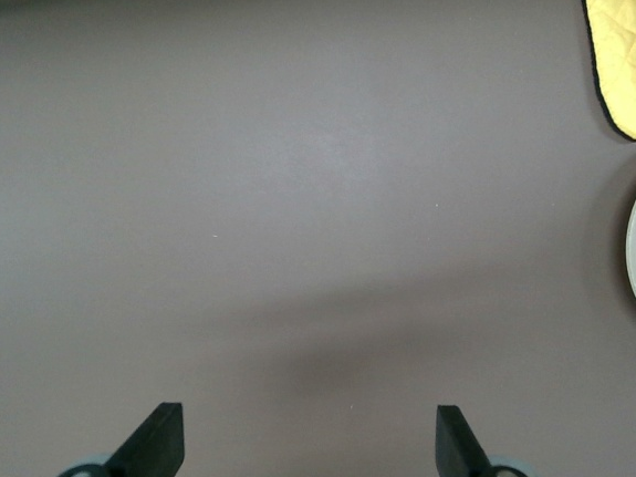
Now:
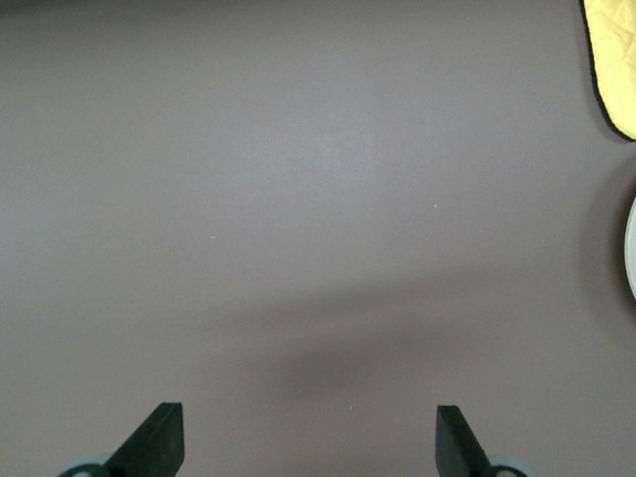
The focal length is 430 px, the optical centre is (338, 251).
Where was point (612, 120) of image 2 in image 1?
[613, 119]
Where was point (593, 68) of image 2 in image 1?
[595, 67]
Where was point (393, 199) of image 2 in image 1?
[394, 199]
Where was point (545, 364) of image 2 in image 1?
[546, 364]
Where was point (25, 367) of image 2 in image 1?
[26, 367]
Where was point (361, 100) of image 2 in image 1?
[362, 99]
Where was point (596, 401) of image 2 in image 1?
[597, 400]
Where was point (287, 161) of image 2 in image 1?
[288, 160]
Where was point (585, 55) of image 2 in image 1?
[587, 55]
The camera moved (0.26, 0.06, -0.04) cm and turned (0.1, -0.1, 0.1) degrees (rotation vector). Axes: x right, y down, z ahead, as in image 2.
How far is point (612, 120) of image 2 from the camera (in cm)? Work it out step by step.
Match in image 1: (613, 119)
Lens distortion: small
With the camera's turn undone = (613, 119) rotated by (-0.1, 0.1, -0.1) degrees = (614, 119)
Shift in x = 614 − 612 = 2 px, too small to triangulate
Depth by eye ≈ 50.6 cm
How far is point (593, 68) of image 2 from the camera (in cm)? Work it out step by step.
Match in image 1: (595, 67)
Lens distortion: small
With the camera's turn undone = (595, 67) rotated by (-0.1, 0.1, -0.1) degrees = (596, 67)
Shift in x = 596 − 593 = 3 px, too small to triangulate
Depth by eye ≈ 51.6 cm
